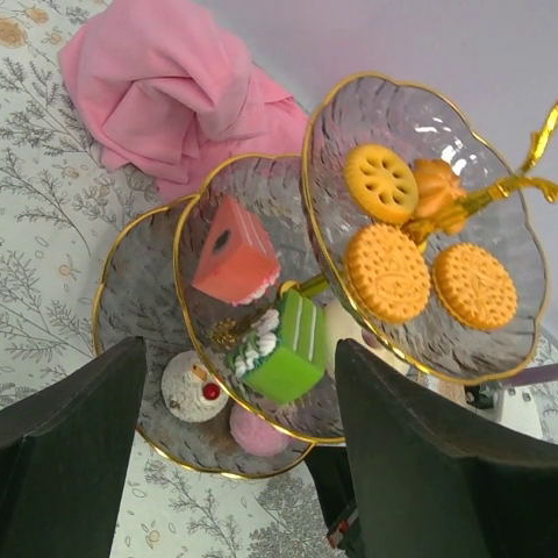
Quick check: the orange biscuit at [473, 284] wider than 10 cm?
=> no
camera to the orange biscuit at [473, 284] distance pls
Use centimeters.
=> approx. 24.9 cm
